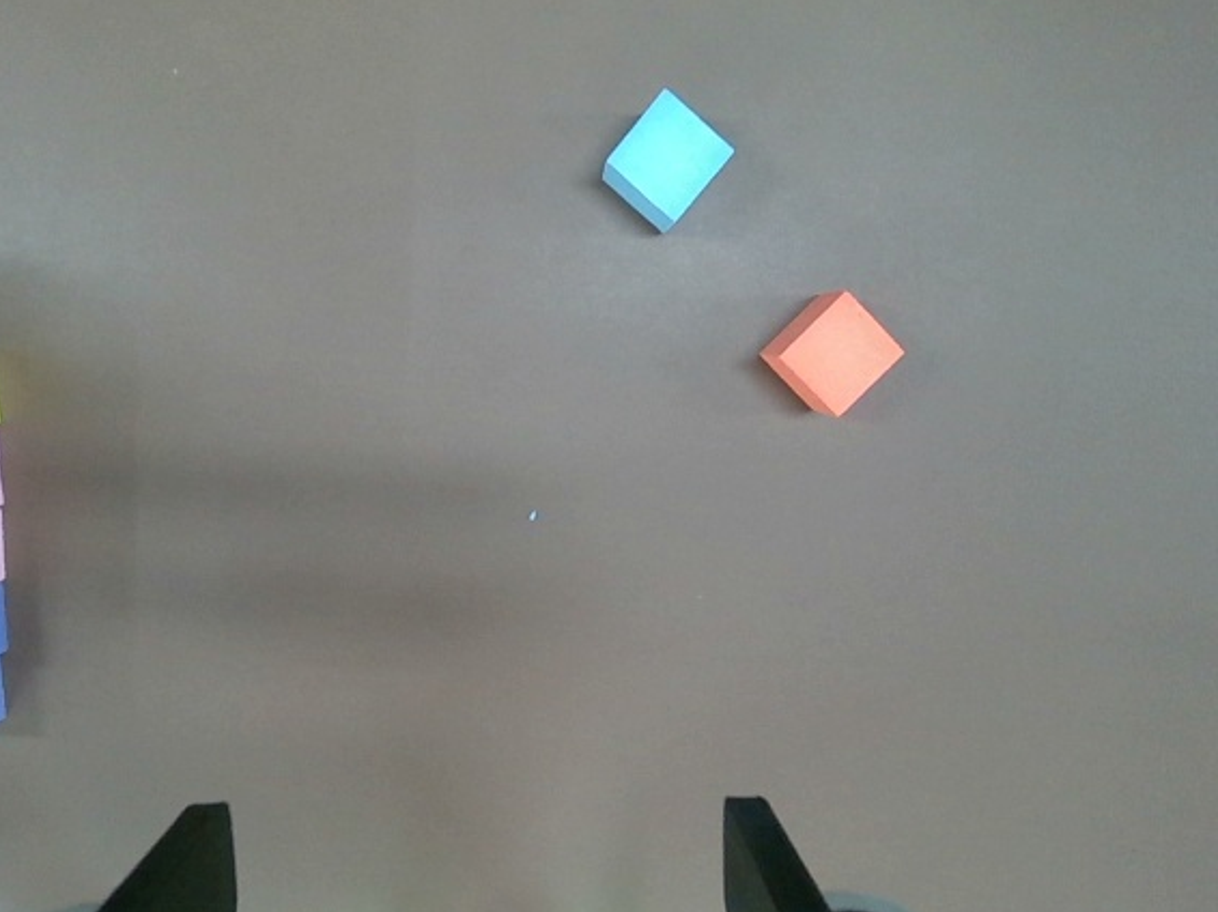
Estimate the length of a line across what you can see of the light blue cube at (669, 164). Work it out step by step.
Physical size ≈ 6.0 cm
Endpoints: (630, 131), (700, 191)
Size in the image = √((700 − 630)² + (191 − 131)²) = 92 px
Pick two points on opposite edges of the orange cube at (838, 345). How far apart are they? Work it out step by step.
Physical size ≈ 6.8 cm
Endpoints: (795, 388), (871, 315)
Size in the image = √((871 − 795)² + (388 − 315)²) = 105 px
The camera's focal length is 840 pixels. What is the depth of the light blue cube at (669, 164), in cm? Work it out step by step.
Distance from the camera = focal length × physical size / size in the image = 840 × 6.0 / 92 = 54.8 cm
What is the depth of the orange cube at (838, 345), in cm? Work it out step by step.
Distance from the camera = focal length × physical size / size in the image = 840 × 6.8 / 105 = 54.4 cm
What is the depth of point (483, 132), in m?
0.593
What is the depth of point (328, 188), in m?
0.603
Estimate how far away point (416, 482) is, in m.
0.644
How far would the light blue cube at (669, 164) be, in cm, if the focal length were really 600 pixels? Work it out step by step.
Distance from the camera = focal length × physical size / size in the image = 600 × 6.0 / 92 = 39.1 cm
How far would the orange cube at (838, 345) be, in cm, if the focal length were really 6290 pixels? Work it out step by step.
Distance from the camera = focal length × physical size / size in the image = 6290 × 6.8 / 105 = 407.4 cm
